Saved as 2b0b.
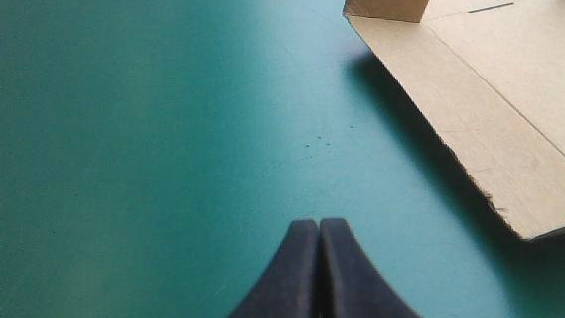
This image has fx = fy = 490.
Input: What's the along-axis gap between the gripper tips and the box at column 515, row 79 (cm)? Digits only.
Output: 31.1
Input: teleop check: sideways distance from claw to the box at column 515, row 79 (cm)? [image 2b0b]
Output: right 17.5
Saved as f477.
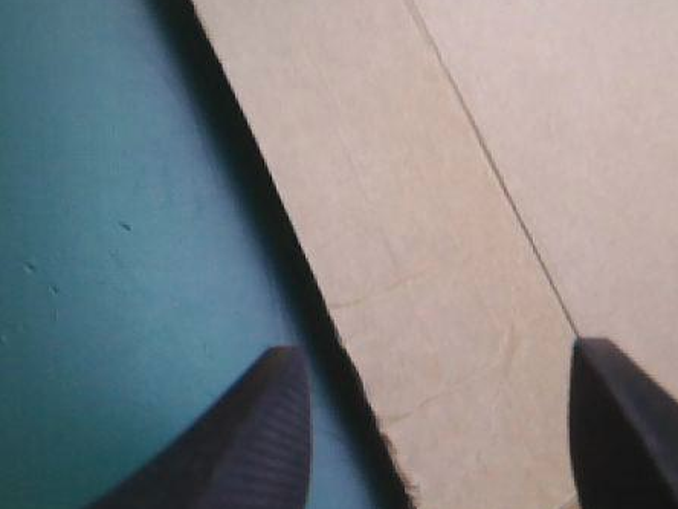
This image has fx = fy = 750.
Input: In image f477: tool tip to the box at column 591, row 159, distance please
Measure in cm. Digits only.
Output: 22.3
